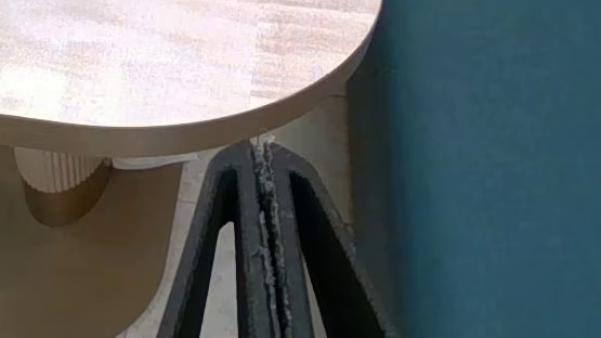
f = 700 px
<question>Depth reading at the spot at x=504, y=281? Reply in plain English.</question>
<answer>67.4cm from the camera.</answer>
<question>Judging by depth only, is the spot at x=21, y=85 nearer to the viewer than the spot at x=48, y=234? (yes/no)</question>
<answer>yes</answer>
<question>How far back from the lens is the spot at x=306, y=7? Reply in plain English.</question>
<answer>Looks like 39.2cm.</answer>
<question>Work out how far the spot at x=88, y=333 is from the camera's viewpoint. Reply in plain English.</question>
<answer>Somewhere near 95.8cm.</answer>
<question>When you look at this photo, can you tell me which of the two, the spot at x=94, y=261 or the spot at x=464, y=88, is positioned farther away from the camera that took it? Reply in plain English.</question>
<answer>the spot at x=94, y=261</answer>
